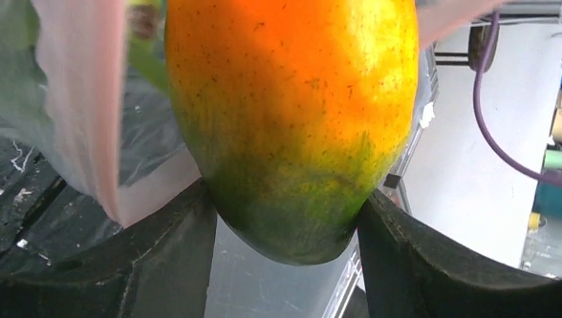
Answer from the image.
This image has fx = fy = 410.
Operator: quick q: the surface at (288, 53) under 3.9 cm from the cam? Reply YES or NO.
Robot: NO
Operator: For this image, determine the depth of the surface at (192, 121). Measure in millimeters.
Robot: I'd estimate 106 mm.
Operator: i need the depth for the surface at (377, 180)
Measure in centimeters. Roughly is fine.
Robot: Its depth is about 11 cm.
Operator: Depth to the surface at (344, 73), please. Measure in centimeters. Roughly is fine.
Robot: About 8 cm.
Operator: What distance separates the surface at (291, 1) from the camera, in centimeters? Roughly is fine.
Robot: Its depth is about 8 cm.
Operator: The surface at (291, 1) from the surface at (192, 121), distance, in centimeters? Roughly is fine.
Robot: Looks like 4 cm.
